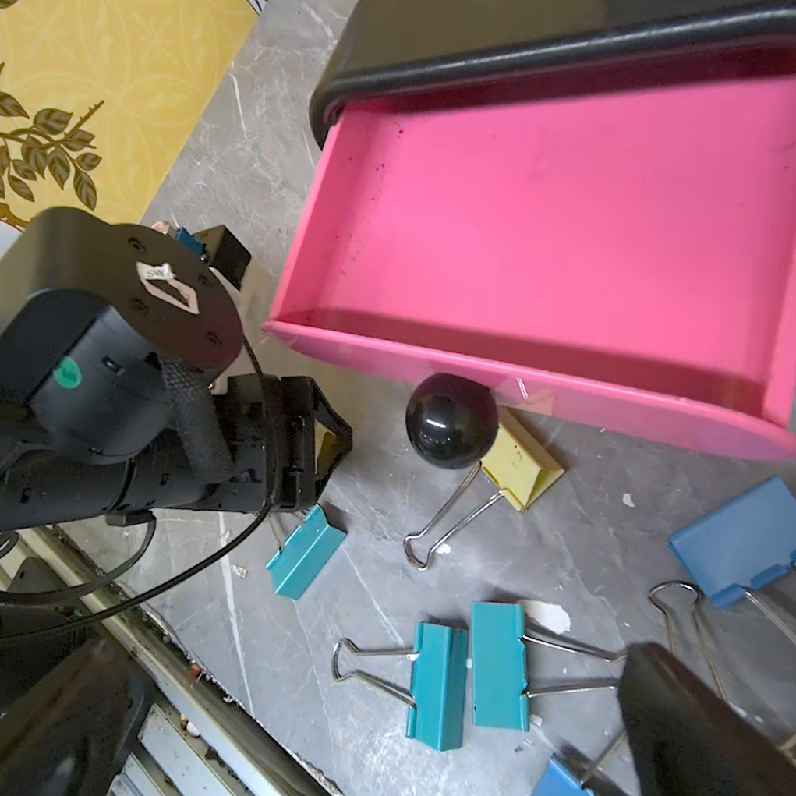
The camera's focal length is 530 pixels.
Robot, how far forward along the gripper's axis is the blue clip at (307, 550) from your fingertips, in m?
That'd be 0.179 meters.

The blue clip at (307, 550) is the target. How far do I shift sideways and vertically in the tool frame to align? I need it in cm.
To center the blue clip at (307, 550) on the tool axis, the gripper moves 3.5 centimeters to the left and 14.8 centimeters down.

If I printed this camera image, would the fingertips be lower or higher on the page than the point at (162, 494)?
In the camera image, the fingertips appear lower than the point at (162, 494).

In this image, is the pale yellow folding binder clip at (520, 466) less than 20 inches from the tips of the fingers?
Yes

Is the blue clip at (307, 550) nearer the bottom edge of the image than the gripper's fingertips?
No.

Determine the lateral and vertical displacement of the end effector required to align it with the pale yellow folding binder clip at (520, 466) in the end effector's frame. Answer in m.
You'd move 0.082 meters to the right and 0.080 meters down.

